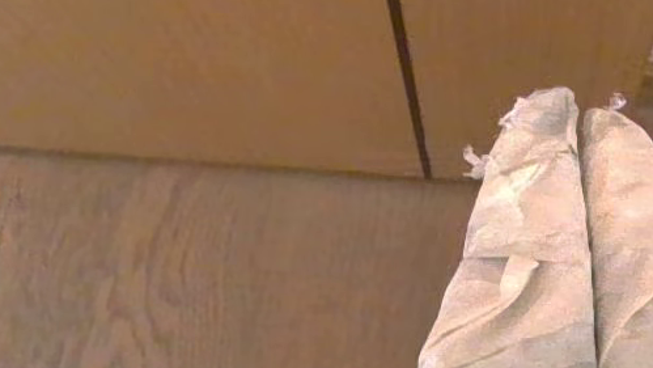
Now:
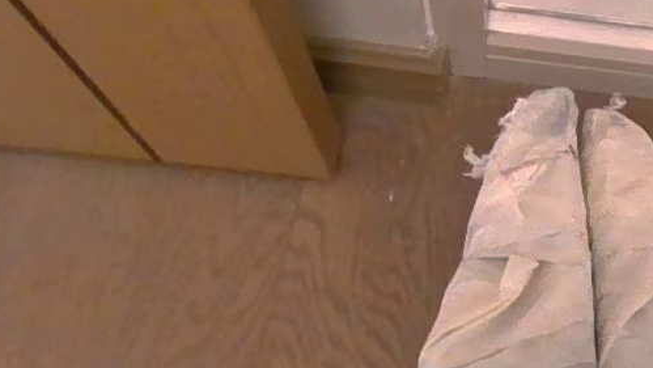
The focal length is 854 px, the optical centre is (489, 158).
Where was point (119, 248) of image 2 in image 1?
[397, 267]
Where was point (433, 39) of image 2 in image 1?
out of view
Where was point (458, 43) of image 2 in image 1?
out of view
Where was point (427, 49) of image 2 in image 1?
out of view
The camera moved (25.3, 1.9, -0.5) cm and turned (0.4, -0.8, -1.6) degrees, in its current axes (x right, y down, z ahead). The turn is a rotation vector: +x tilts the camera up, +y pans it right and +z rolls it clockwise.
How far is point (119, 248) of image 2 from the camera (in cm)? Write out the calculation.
In image 1: (397, 267)
Lens distortion: small
With the camera's turn undone = (397, 267) rotated by (-0.4, 0.8, 1.6) degrees = (406, 270)
Shift in x = 406 − 119 = 287 px
Pixels from centre = 406 − 489 = -83 px
Depth = (focal length × move right − pixels from centre × move ahead) ÷ shift = (854 × 25.3 − (-83) × (-0.5)) ÷ 287 = (21606.2 − 41.5) ÷ 287 = 21564.7 ÷ 287 = 75.1 cm
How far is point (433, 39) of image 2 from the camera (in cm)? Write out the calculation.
In image 1: out of view, so can't triangulate
Depth by eye ≈ 75.4 cm
